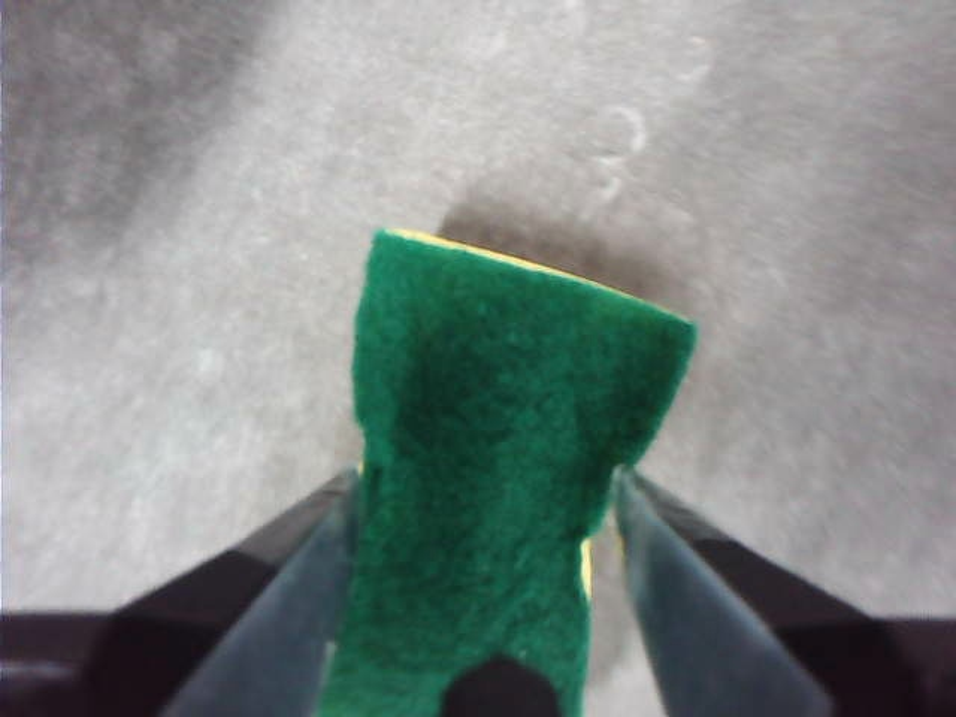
How far from the camera would you say the sponge is? 5.1 inches
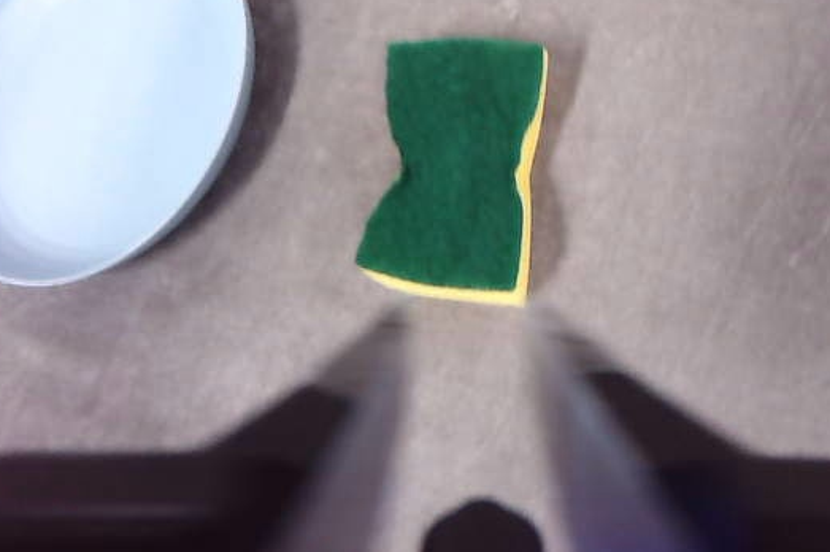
How far from the camera would you say the sponge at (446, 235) is? 10.6 inches
